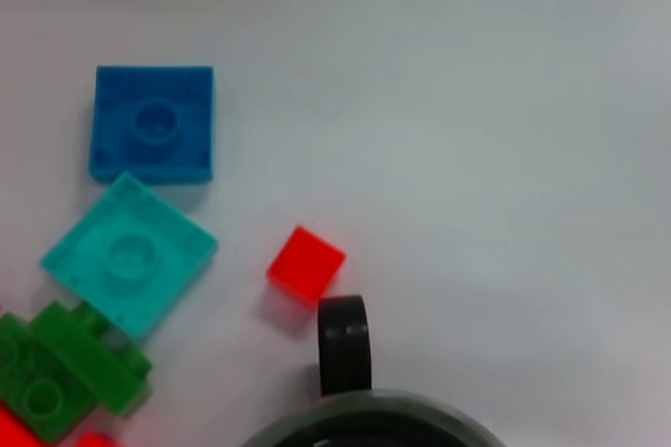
Prompt: Would you mind estimating how wide the small red block @ x=303, y=270 is, in inches?
Response: 0.6 inches

